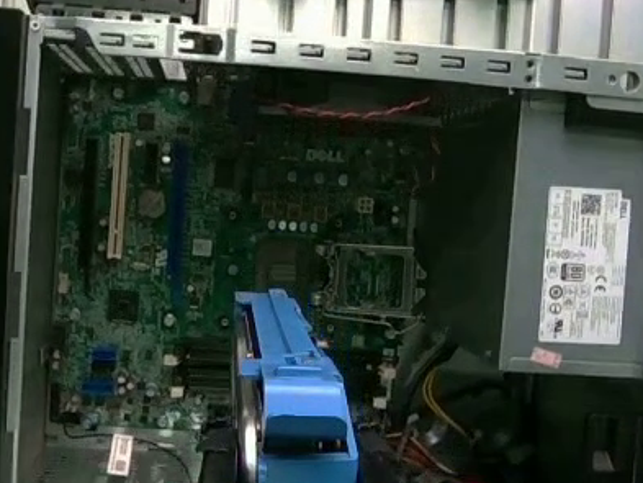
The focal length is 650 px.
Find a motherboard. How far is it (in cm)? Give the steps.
Pixel: (206, 189)
Edges: (60, 246), (419, 263)
Span in the image = √((419 - 60)² + (263 - 246)²) = 359 px
True span ≈ 24.8 cm
Distance from the camera = focal length · true span / span in the image = 650 · 24.8 / 359 = 44.9 cm
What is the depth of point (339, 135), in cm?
45.3
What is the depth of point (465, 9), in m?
0.470
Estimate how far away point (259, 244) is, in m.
0.453
